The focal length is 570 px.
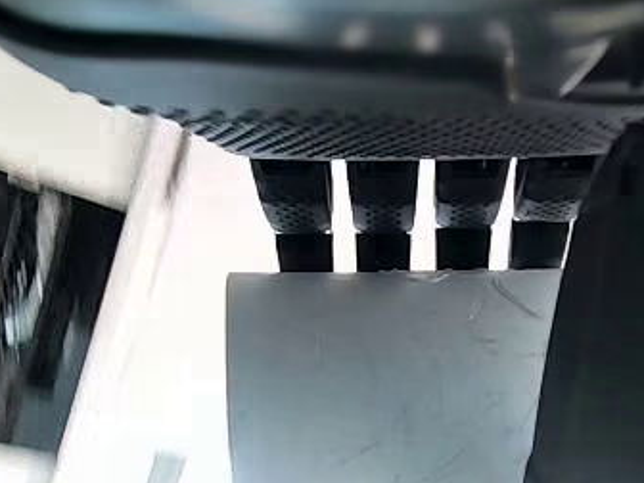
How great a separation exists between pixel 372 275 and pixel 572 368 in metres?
0.05

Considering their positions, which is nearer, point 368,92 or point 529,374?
point 368,92

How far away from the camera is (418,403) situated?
0.284 ft

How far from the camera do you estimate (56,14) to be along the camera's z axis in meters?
0.06

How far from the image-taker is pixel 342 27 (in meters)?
0.05

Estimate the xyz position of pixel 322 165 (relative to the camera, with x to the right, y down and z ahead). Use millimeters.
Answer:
(0, -14, 107)

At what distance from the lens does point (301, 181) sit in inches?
4.27

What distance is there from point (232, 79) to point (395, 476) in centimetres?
6.0

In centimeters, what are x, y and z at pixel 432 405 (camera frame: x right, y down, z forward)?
(1.7, 2.6, 8.6)

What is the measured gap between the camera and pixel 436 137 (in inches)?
2.79

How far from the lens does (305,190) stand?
0.11 metres

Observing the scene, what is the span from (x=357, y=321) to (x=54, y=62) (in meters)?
0.06

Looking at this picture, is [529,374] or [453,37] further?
[529,374]

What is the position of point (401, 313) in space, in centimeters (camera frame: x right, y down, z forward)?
(1.3, 1.2, 9.5)

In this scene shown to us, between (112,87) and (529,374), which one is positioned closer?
(112,87)

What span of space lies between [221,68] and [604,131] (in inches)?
1.64

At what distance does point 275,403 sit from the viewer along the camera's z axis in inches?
3.53

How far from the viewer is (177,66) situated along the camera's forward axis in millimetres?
59

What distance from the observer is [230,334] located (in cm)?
9.6
